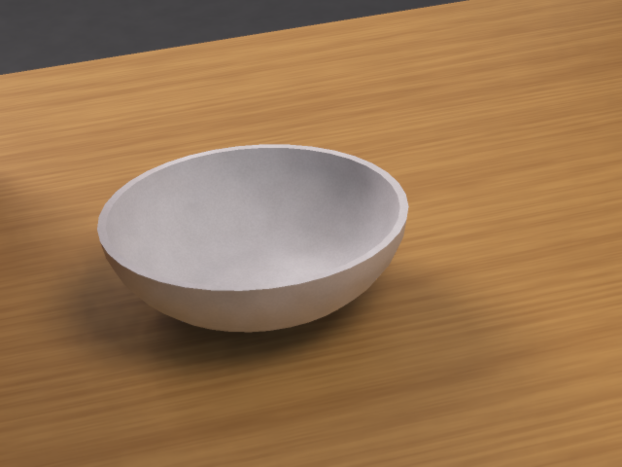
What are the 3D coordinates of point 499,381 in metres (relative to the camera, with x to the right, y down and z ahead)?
(0.062, 0.049, 0.539)

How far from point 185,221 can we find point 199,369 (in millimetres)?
84

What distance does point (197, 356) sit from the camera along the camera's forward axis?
563 mm

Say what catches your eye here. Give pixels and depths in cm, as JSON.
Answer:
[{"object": "bowl", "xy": [254, 234], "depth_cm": 62.5}]

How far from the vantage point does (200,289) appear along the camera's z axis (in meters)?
0.54

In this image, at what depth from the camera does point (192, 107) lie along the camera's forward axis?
0.75 m

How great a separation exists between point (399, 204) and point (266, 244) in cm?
6.5

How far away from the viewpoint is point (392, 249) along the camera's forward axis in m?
0.56

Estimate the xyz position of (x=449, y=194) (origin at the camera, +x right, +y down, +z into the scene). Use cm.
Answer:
(5.6, -1.6, 65.9)

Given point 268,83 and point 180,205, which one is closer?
point 180,205

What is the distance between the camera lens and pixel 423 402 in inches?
20.91

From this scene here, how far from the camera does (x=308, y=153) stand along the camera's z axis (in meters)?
0.62

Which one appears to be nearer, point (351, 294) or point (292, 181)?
point (351, 294)

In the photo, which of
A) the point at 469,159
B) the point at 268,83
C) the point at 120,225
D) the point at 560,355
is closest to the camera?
the point at 560,355

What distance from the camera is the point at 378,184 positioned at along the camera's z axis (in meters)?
0.60

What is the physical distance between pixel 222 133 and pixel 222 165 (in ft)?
0.31

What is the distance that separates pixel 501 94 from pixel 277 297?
24.2 cm

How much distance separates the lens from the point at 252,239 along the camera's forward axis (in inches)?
24.56
